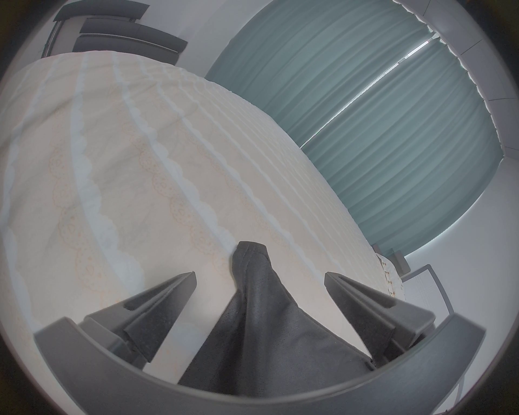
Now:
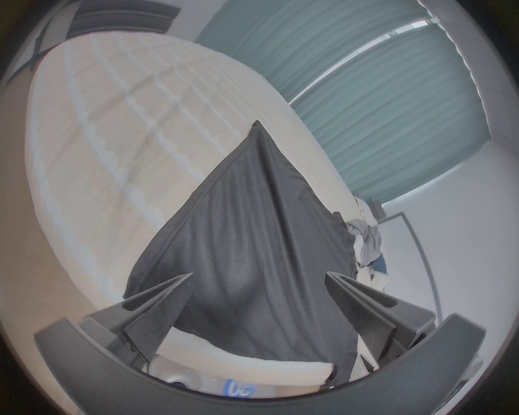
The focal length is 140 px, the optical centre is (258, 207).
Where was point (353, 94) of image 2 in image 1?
[371, 133]
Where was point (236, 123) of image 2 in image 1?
[169, 252]
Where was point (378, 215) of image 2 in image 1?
[401, 269]
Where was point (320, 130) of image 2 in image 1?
[336, 177]
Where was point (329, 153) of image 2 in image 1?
[346, 202]
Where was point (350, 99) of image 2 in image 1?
[369, 139]
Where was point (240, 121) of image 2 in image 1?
[192, 230]
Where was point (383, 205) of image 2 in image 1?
[406, 257]
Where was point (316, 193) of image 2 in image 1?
hidden
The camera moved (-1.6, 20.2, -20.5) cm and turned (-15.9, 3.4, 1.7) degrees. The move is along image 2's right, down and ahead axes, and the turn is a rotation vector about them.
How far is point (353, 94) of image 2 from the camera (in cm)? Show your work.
Match in image 1: (371, 133)
Lens distortion: too large to triangulate
Estimated depth ~ 97.4 cm
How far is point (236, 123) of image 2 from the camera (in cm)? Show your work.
Match in image 1: (169, 252)
Lens distortion: too large to triangulate
Estimated depth ~ 29.1 cm
